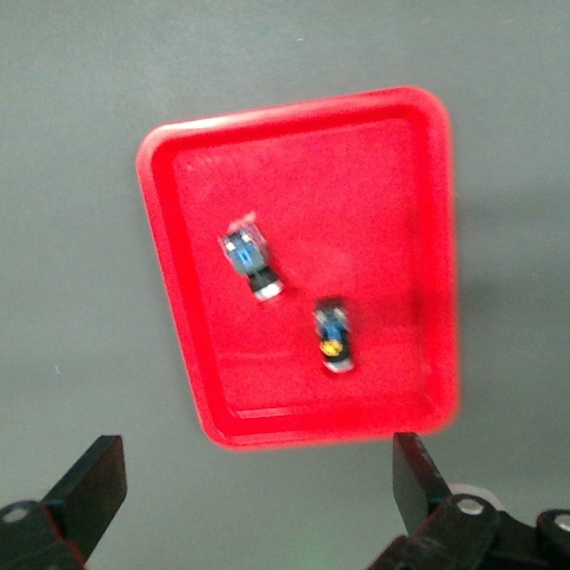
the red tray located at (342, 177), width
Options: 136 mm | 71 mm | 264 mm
264 mm
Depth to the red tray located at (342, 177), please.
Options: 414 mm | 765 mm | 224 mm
414 mm
